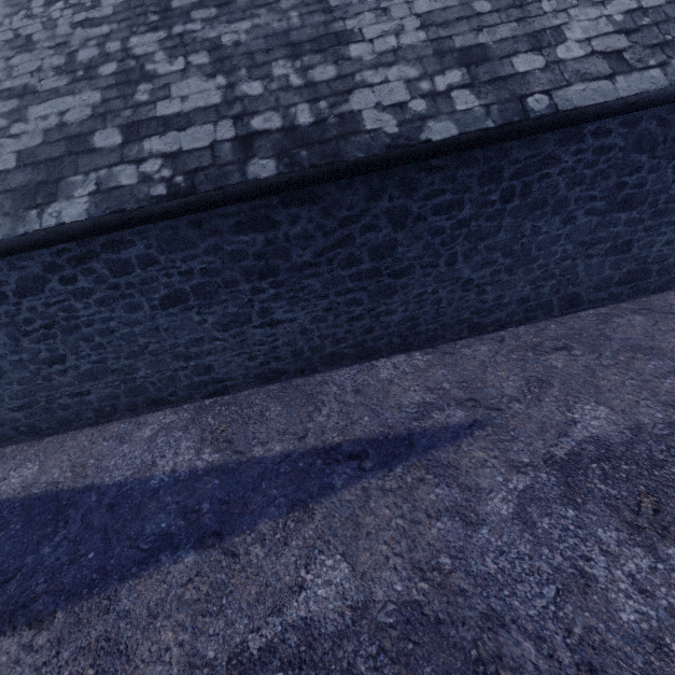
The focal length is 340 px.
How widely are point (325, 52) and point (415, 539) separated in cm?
553

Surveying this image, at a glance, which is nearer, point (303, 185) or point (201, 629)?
point (201, 629)

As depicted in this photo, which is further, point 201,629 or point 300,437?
point 300,437

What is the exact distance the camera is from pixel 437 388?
4.72 metres

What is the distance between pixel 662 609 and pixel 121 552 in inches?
185

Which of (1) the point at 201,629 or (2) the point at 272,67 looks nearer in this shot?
(1) the point at 201,629

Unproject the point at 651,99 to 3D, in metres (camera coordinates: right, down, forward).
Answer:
(3.53, -2.67, 3.89)

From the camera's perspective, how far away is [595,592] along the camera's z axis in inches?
103

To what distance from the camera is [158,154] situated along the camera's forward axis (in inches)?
156

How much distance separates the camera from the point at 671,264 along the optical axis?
5312mm

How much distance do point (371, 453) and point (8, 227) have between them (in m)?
4.80

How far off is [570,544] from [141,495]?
4484 millimetres

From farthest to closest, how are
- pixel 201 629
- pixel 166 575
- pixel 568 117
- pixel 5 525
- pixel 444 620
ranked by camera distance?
pixel 5 525 > pixel 568 117 > pixel 166 575 > pixel 201 629 > pixel 444 620

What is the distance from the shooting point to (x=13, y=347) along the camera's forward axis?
4.57 meters

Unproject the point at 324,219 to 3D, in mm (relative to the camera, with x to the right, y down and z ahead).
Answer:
(-163, -1465, 4258)

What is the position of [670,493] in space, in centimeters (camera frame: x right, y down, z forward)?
(296, 139, 310)

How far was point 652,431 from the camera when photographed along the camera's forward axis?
11.9 feet

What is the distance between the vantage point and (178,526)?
12.2 feet

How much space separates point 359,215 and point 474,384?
8.82 ft

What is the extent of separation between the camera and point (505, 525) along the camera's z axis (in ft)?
10.2

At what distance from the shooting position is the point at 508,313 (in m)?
5.38

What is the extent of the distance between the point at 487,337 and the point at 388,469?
9.29 ft

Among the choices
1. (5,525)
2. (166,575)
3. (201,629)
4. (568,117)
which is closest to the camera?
(201,629)
